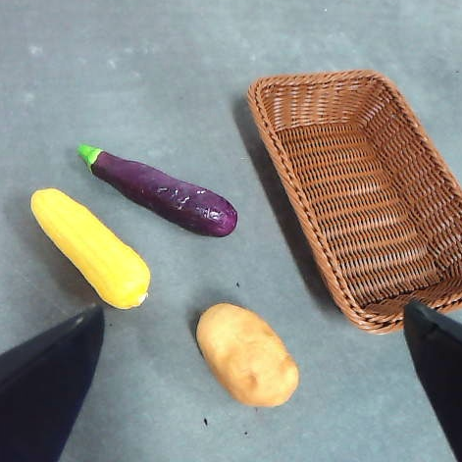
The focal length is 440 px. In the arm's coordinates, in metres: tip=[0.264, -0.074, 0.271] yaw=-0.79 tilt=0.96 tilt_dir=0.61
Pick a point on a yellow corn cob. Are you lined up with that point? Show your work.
Yellow corn cob: at (90, 246)
Where the gripper would land if lowered straight down: (176, 444)
Offset right in the picture ≈ -0.085 m
Offset up in the picture ≈ 0.138 m
Picture right, in the arm's axes = (cos(yaw), sin(yaw)) = (cos(-0.79), sin(-0.79)) = (0.704, -0.710)
Picture up, in the arm's axes = (-sin(yaw), cos(yaw)) = (0.710, 0.704)
Move = offset right × picture right + offset up × picture up = -0.085 × (0.704, -0.710) + 0.138 × (0.710, 0.704) = (0.038, 0.158) m
Target = tip + move = (0.264, -0.074) + (0.038, 0.158) = (0.302, 0.084) m
Length of the move = √(0.038² + 0.158²) = 0.163 m
Lined up (within 0.02 m)? 0.163 ≥ 0.02, so no
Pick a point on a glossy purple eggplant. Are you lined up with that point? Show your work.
Glossy purple eggplant: at (161, 191)
Where the gripper would land if lowered straight down: (176, 444)
Offset right in the picture ≈ -0.037 m
Offset up in the picture ≈ 0.206 m
Picture right, in the arm's axes = (cos(yaw), sin(yaw)) = (cos(-0.79), sin(-0.79)) = (0.704, -0.710)
Picture up, in the arm's axes = (-sin(yaw), cos(yaw)) = (0.710, 0.704)
Move = offset right × picture right + offset up × picture up = -0.037 × (0.704, -0.710) + 0.206 × (0.710, 0.704) = (0.120, 0.171) m
Target = tip + move = (0.264, -0.074) + (0.120, 0.171) = (0.384, 0.097) m
Length of the move = √(0.120² + 0.171²) = 0.209 m
Lined up (within 0.02 m)? 0.209 ≥ 0.02, so no
